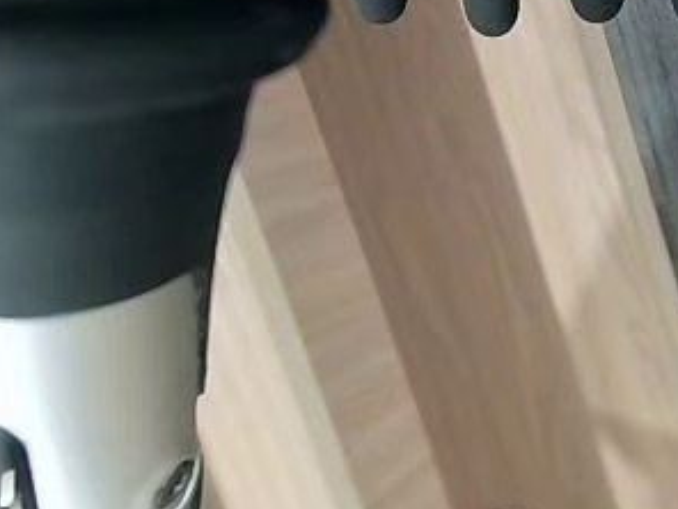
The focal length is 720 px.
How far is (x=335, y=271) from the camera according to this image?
32.07 inches

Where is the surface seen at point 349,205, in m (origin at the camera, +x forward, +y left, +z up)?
(0.830, -0.012, 0.056)

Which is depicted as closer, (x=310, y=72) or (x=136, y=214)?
(x=136, y=214)

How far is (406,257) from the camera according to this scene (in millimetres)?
801

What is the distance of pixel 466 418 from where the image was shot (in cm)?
82.1

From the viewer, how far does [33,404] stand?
0.08 meters

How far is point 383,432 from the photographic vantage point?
83.3cm

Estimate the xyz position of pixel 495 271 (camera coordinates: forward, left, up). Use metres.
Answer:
(0.730, -0.160, -0.019)

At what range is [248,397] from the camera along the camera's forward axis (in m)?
0.41

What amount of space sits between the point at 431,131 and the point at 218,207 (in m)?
0.66

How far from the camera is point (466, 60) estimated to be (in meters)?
0.67

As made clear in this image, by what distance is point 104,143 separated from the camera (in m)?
0.07

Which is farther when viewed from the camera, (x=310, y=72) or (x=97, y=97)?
(x=310, y=72)

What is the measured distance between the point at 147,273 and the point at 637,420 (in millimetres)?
696

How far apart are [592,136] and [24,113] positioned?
0.61 meters

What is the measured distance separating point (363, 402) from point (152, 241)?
76.4 cm

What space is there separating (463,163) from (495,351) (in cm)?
20.5

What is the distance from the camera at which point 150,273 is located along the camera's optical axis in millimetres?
77

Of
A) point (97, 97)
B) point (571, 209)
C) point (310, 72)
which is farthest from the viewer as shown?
point (310, 72)

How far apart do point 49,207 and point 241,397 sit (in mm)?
355

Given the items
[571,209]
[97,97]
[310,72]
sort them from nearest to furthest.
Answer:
1. [97,97]
2. [571,209]
3. [310,72]

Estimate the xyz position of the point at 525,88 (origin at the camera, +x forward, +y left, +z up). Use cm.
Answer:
(64.2, -17.1, 15.3)
